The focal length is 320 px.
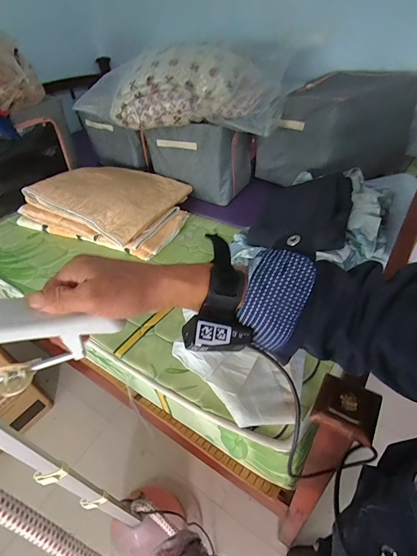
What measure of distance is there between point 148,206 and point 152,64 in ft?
1.56

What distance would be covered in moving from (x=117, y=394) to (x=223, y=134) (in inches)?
36.74

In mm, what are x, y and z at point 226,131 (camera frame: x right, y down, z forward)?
(59, -495, 1098)

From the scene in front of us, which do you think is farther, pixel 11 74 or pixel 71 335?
pixel 11 74

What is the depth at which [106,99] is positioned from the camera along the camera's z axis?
47.56 inches

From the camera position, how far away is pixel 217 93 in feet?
3.52

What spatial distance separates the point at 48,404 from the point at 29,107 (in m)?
1.24

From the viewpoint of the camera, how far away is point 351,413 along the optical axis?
385mm

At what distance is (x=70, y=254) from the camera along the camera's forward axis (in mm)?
1212

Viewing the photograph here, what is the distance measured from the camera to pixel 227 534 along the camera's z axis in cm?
111.1

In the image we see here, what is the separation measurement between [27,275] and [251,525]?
1.15 m

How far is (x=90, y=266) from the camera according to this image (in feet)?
0.98

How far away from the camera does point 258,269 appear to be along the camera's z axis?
12.97 inches

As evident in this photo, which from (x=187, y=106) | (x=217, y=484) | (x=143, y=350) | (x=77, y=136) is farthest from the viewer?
(x=77, y=136)

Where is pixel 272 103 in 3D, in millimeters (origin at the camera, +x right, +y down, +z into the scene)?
(206, -562, 1048)

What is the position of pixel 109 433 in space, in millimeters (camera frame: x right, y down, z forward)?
(-397, 623, 1298)

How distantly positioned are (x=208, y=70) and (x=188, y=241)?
577mm

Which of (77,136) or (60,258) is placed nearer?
(60,258)

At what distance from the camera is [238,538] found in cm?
110.4

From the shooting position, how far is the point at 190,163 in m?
1.24

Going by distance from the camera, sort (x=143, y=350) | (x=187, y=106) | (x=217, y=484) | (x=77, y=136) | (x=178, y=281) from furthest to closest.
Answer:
(x=77, y=136) > (x=217, y=484) > (x=187, y=106) > (x=143, y=350) > (x=178, y=281)

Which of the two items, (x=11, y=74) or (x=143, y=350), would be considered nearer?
(x=143, y=350)

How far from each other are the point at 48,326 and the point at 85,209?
0.93 m
